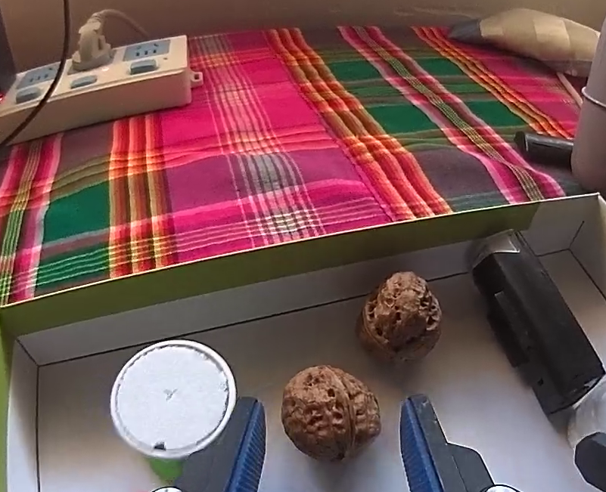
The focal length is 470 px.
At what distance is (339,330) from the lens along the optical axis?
6.43 inches

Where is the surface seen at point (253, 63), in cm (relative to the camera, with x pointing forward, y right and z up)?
(33.9, -3.9, 14.1)

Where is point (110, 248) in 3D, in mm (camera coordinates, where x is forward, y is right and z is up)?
(194, -85, 0)

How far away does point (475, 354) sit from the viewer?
0.157m

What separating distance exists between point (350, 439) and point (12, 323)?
4.46 inches

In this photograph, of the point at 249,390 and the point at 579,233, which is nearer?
the point at 249,390

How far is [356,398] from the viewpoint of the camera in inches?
4.89

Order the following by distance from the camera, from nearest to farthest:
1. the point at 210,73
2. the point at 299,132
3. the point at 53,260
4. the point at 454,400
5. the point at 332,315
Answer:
the point at 454,400 → the point at 332,315 → the point at 53,260 → the point at 299,132 → the point at 210,73

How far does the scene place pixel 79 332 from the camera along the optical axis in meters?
0.144

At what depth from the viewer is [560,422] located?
137 mm

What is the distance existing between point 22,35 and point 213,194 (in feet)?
1.076

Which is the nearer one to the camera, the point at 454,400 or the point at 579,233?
the point at 454,400

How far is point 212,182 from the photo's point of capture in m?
0.225

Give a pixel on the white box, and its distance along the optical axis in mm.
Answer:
(604,224), 172 mm

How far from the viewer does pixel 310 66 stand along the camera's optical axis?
337 mm

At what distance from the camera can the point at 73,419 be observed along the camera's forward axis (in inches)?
5.37

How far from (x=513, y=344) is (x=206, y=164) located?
6.63 inches

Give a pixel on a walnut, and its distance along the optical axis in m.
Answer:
[329,413], 0.118 m

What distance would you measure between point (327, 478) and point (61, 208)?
182mm
